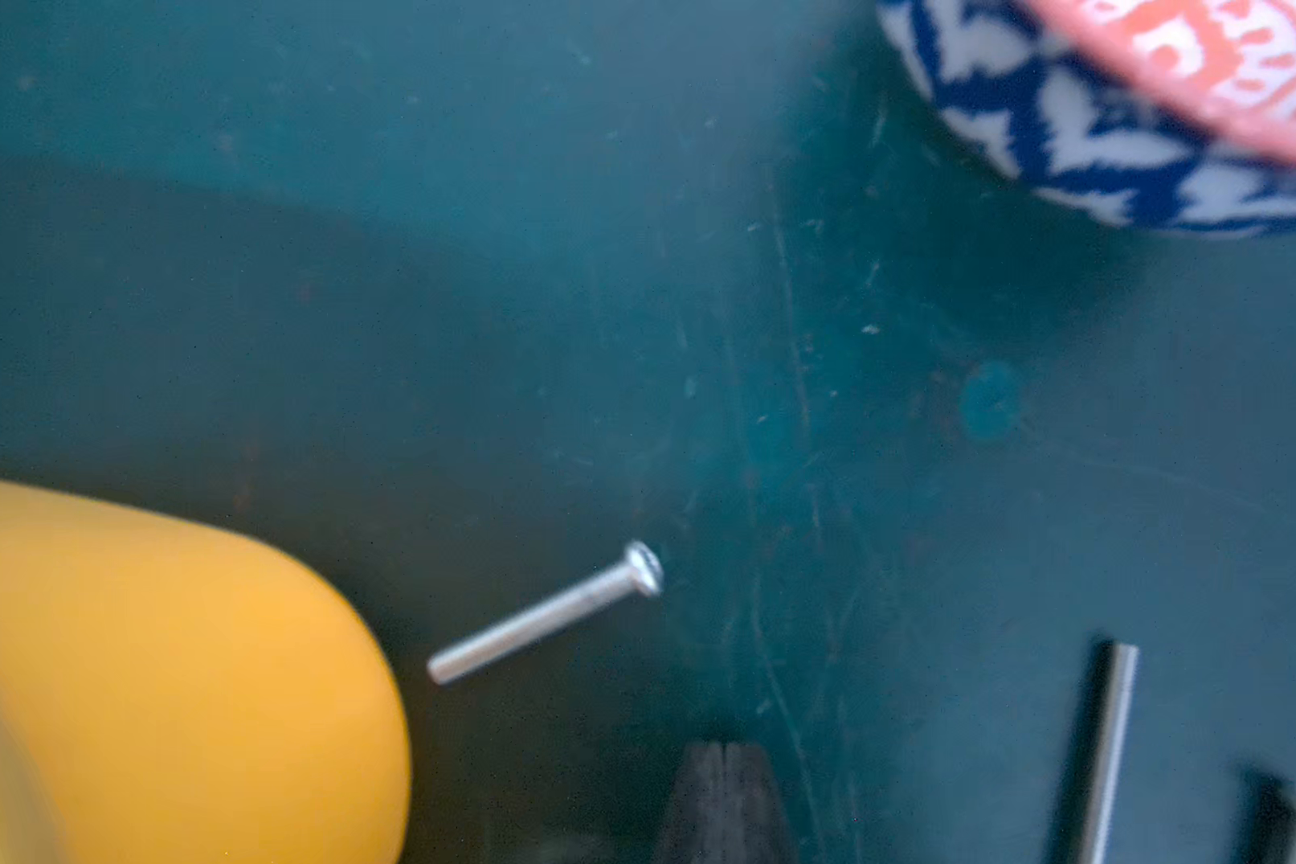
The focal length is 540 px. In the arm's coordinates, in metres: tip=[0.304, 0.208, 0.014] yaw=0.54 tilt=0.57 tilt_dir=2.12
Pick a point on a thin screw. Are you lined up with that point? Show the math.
Thin screw: at (634, 574)
Going straight down, the gripper lands at: (710, 772)
Offset right in the picture ~ -0.015 m
Offset up in the picture ~ 0.033 m
Picture right, in the arm's axes = (cos(yaw), sin(yaw)) = (cos(0.54), sin(0.54)) = (0.858, 0.514)
Picture up, in the arm's axes = (-sin(yaw), cos(yaw)) = (-0.514, 0.858)
Move = offset right * picture right + offset up * picture up = -0.015 * (0.858, 0.514) + 0.033 * (-0.514, 0.858) = (-0.030, 0.021) m
New position = tip + move = (0.304, 0.208) + (-0.030, 0.021) = (0.274, 0.229) m
Length of the move = sqrt((-0.030)**2 + 0.021**2) = 0.037 m
Lined up (within 0.02 m)? 0.037 >= 0.02, so no
